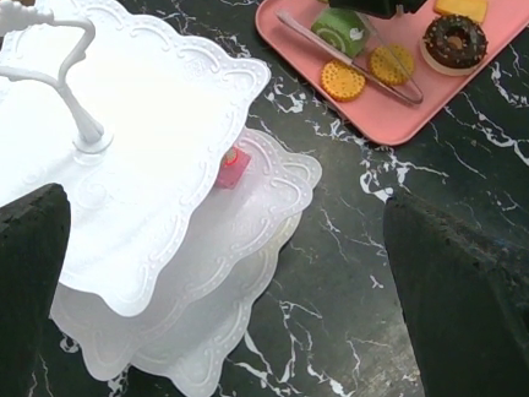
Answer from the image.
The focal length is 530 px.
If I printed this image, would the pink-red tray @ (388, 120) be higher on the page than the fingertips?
yes
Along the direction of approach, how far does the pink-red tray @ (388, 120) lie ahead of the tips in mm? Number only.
284
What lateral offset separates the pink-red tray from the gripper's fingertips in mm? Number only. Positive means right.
167
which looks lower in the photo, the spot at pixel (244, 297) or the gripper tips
the spot at pixel (244, 297)
